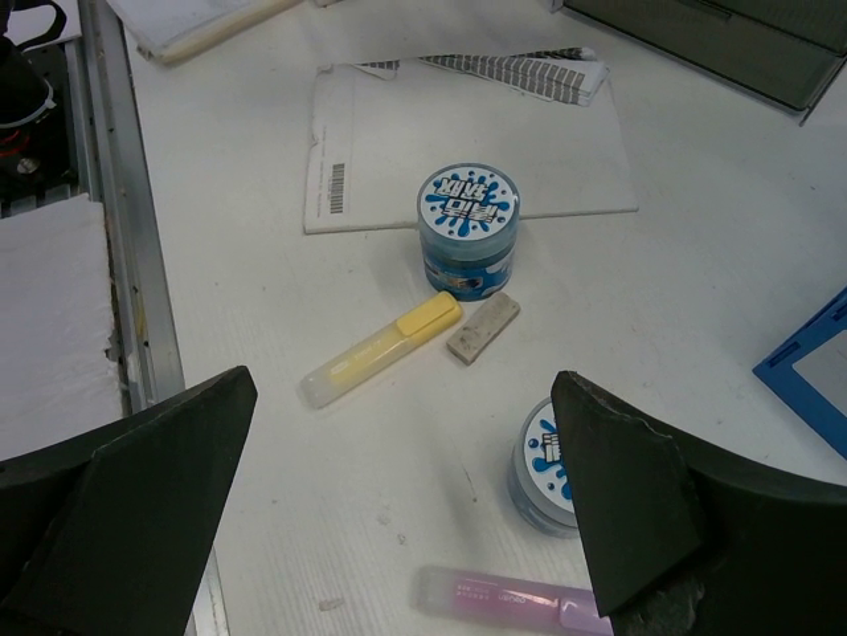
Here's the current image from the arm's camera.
Estimate depth: the metal rail at (126, 265). Roughly is fine.
41 centimetres
Estimate depth: the jar at (543, 464). Roughly is fine.
25 centimetres
Estimate depth: the pink highlighter at (510, 596). Roughly is fine.
28 centimetres
